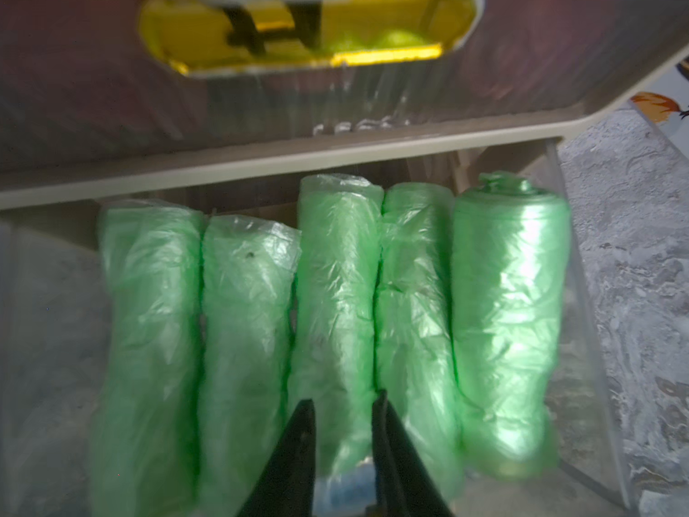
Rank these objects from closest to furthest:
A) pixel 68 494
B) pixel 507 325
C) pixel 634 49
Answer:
pixel 634 49 → pixel 507 325 → pixel 68 494

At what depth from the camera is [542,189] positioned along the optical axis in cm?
10.1

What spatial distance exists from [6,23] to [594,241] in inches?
14.25

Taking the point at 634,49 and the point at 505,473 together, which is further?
the point at 505,473

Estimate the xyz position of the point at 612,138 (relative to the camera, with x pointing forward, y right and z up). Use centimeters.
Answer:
(30.2, 27.1, 11.4)

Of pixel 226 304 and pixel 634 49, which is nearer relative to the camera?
pixel 634 49

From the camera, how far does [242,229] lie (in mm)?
110

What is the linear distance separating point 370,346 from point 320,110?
0.263 ft

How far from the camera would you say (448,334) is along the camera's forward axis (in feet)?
0.391

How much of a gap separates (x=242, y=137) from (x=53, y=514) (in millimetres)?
264

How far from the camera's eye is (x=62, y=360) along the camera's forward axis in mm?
216

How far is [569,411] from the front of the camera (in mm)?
242

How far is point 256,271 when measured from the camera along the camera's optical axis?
11.1cm

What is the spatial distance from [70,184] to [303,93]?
6.8cm

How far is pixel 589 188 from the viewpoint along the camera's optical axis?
0.287m

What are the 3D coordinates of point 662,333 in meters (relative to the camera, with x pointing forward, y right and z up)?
(0.262, 0.273, -0.060)

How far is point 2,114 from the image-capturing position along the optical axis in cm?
6.2
